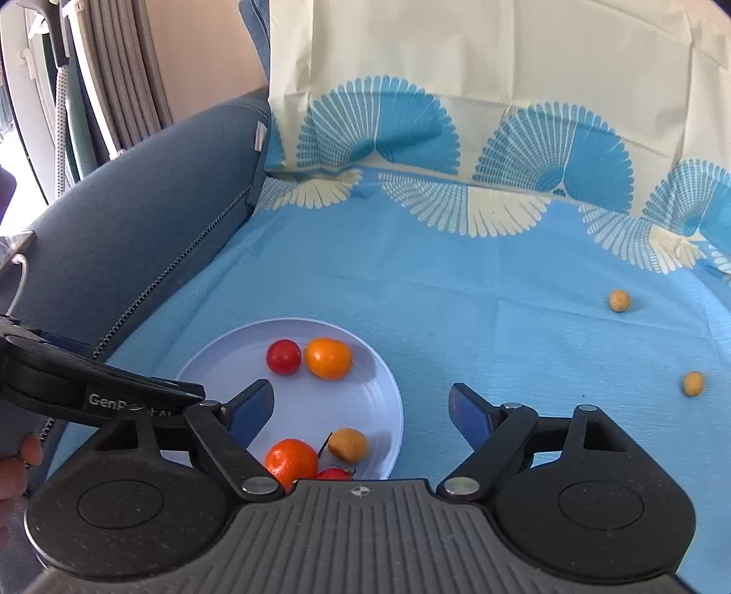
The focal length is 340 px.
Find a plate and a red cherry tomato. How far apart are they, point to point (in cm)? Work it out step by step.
Plate: pixel (310, 407), depth ≈ 26.5 cm
Red cherry tomato: pixel (283, 355), depth ≈ 28.2 cm
Difference across the image ≈ 4.7 cm
Depth difference = 28.2 - 26.5 = 1.7 cm
Total distance = sqrt(difference across the image^2 + depth difference^2) = sqrt(4.7^2 + 1.7^2) = 5.0 cm
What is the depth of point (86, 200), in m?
0.280
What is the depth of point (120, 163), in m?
0.339
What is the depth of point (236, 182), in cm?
47.6
